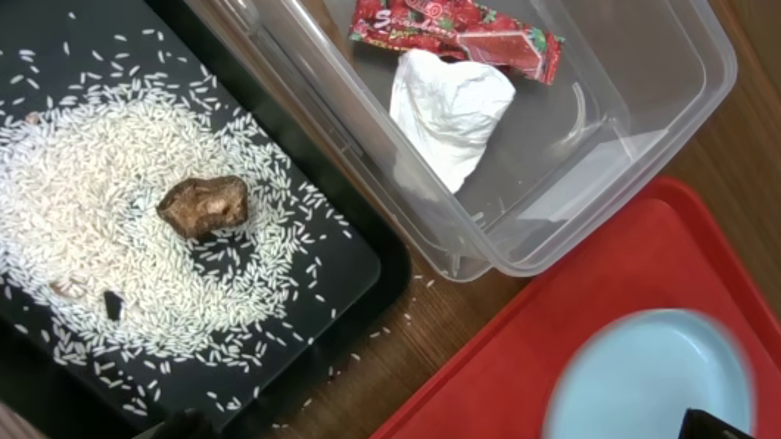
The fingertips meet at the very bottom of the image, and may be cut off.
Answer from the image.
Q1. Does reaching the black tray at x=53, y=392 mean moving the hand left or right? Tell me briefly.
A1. My answer: left.

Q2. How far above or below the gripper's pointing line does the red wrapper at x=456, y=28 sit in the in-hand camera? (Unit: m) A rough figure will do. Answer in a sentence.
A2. That's 0.07 metres up, gripper frame.

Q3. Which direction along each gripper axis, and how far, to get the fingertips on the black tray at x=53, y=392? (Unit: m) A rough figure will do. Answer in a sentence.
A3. The TCP reaches the black tray at x=53, y=392 after a tool-frame translation of 0.21 metres to the left, 0.10 metres down and 0.12 metres forward.

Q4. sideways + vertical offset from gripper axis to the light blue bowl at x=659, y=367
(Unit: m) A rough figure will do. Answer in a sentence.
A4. Aligning the claw with the light blue bowl at x=659, y=367 in the gripper frame takes 0.16 metres to the right and 0.16 metres down.

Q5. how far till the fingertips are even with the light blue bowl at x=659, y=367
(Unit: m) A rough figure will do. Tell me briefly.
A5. Roughly 0.23 metres.

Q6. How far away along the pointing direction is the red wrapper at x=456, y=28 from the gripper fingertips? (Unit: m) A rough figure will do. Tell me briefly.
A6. About 0.26 metres, forward only.

